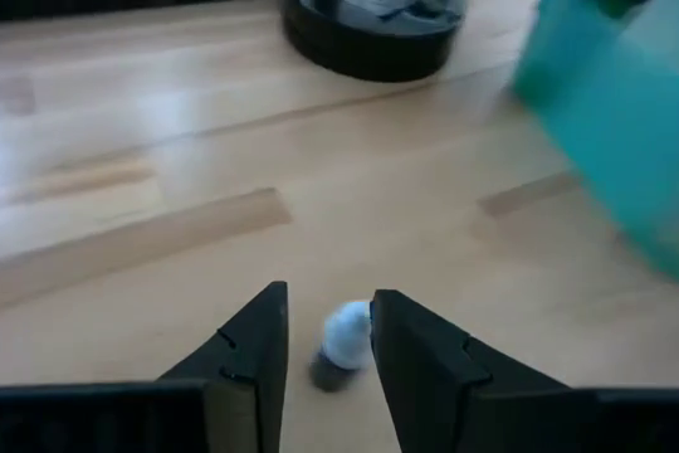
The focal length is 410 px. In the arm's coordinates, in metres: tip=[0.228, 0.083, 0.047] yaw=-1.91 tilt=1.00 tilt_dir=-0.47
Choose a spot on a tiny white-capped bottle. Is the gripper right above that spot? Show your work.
Tiny white-capped bottle: at (341, 347)
Going straight down, the gripper lands at: (297, 365)
Error right in the picture ≈ 0.010 m
Error up in the picture ≈ -0.001 m
Picture right, in the arm's axes = (cos(yaw), sin(yaw)) = (cos(-1.91), sin(-1.91)) = (-0.333, -0.943)
Picture up, in the arm's axes = (-sin(yaw), cos(yaw)) = (0.943, -0.333)
Move = error right × picture right + error up × picture up = 0.010 × (-0.333, -0.943) + (-0.001) × (0.943, -0.333) = (-0.004, -0.009) m
Target = tip + move = (0.228, 0.083) + (-0.004, -0.009) = (0.224, 0.074) m
Length of the move = √((-0.004)² + (-0.009)²) = 0.010 m
Lined up (within 0.02 m)? 0.010 < 0.02, so yes
